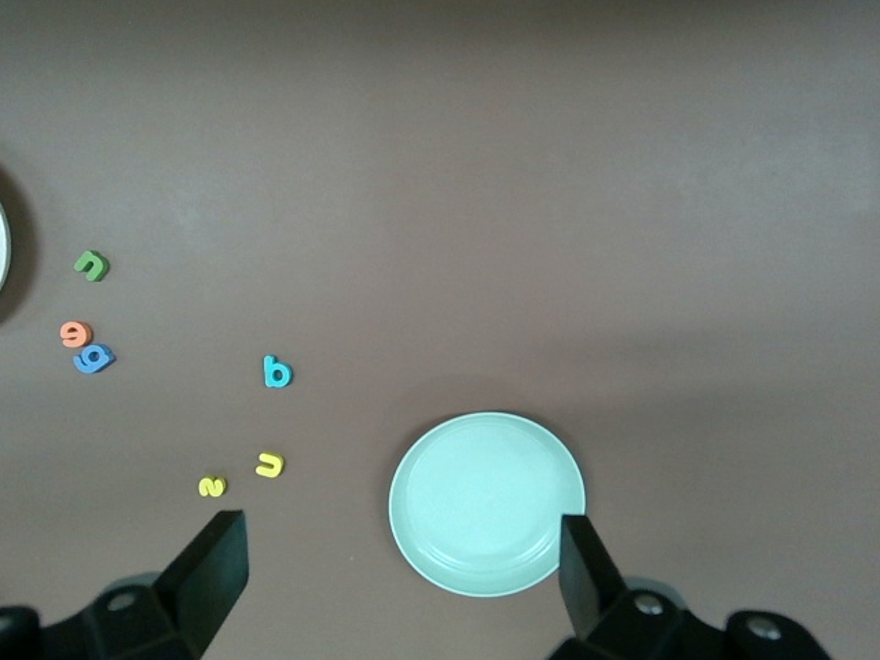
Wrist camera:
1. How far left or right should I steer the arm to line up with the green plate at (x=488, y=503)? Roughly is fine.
right by 6 cm
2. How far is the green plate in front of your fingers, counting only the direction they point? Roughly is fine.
about 38 cm
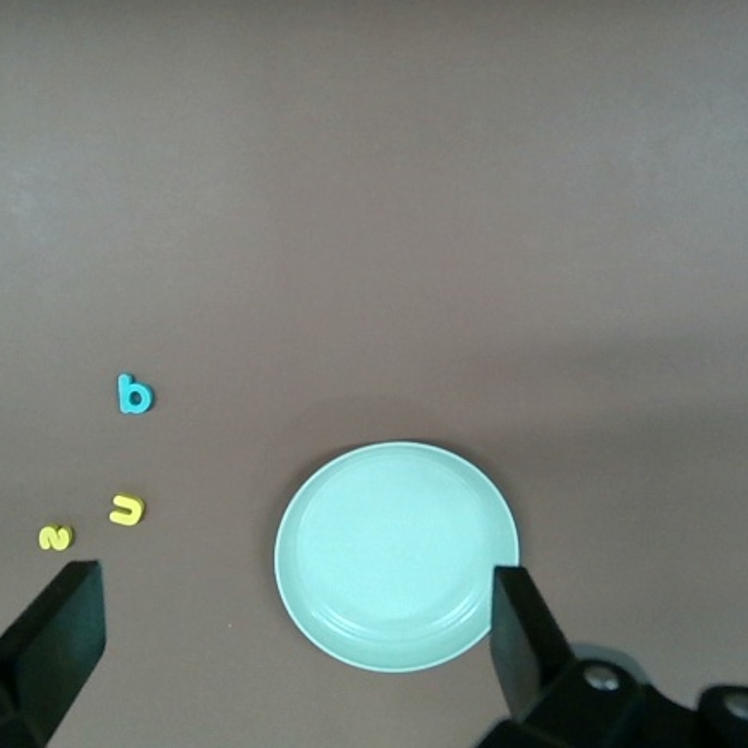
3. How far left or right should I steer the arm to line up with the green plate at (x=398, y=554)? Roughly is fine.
right by 6 cm
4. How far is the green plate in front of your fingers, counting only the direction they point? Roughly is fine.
about 38 cm
